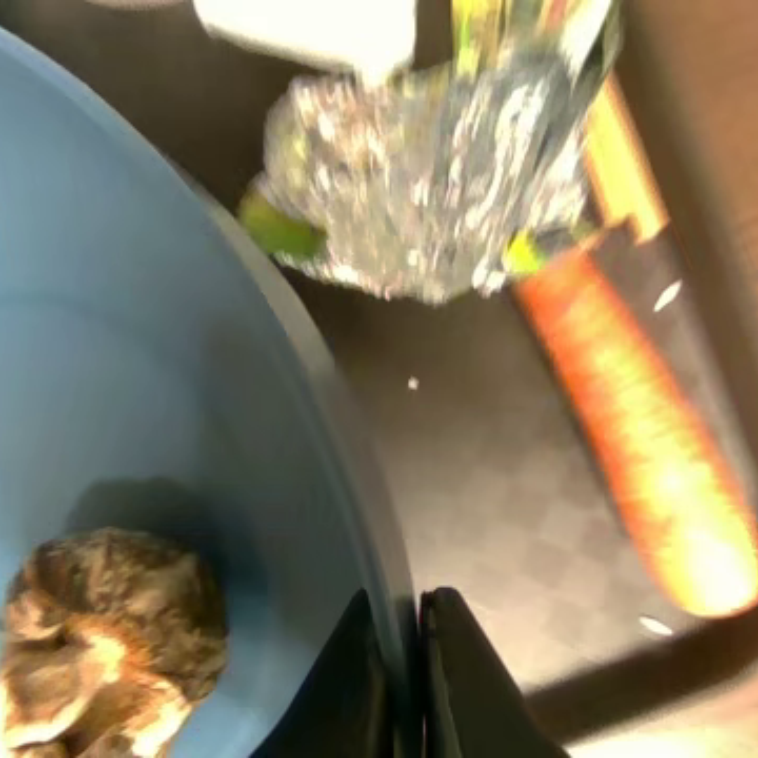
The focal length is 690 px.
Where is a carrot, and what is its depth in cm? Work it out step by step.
Location: (693, 533)
Edges: (599, 458), (693, 411)
Span in the image = √((693 - 599)² + (458 - 411)²) = 105 px
Real span ≈ 2.7 cm
Depth = focal length · real span / span in the image = 690 · 2.7 / 105 = 17.7 cm
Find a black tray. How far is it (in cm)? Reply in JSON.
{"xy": [512, 533], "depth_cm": 19.6}
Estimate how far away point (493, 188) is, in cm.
17.1
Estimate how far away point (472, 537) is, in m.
0.196
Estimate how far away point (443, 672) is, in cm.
6.8
